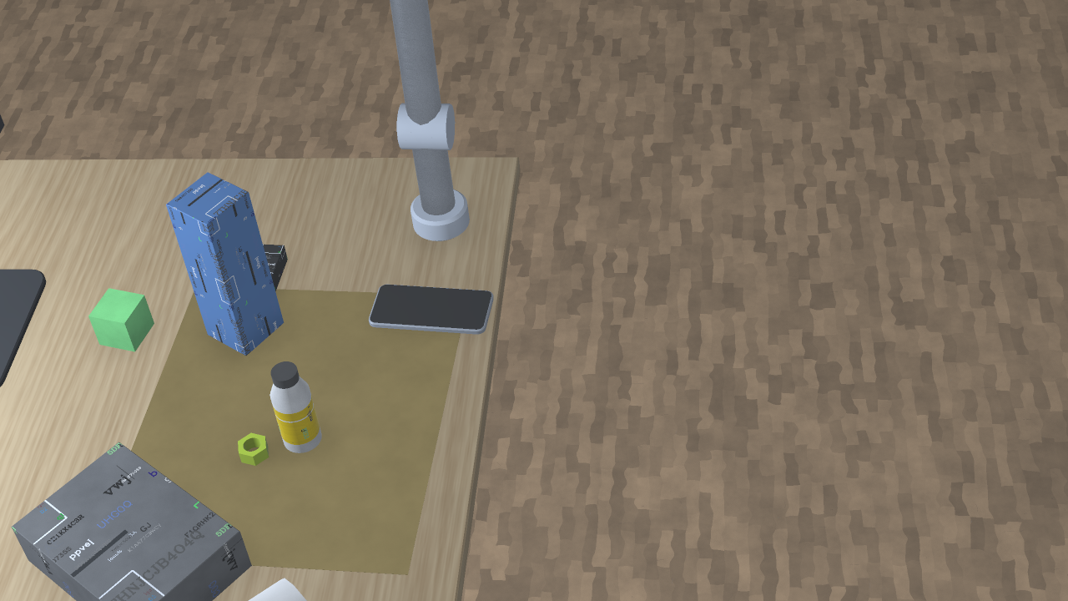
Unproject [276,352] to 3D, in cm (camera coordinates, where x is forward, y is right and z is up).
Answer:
(193.3, -32.0, -6.5)

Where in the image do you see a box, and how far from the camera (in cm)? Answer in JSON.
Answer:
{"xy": [131, 537], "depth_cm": 166.5}

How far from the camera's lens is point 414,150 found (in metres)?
1.976

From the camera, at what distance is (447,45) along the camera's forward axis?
12.463 ft

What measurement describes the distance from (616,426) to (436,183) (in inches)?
39.75

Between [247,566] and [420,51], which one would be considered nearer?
[247,566]

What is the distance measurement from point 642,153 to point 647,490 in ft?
3.099

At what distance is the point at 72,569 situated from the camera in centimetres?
164.0

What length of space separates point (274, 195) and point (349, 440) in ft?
1.547

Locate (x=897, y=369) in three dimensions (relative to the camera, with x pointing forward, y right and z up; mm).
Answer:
(2942, 687, -130)

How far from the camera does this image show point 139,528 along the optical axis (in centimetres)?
167.2

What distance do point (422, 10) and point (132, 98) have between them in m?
2.083

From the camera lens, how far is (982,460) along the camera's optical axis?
9.099 ft

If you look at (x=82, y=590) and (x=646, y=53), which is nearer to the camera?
(x=82, y=590)

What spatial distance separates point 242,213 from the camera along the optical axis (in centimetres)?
182.1

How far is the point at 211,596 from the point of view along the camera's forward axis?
1.670 m

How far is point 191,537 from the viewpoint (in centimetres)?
165.8

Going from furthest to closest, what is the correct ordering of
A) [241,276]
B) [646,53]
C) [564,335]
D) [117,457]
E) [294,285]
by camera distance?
1. [646,53]
2. [564,335]
3. [294,285]
4. [241,276]
5. [117,457]
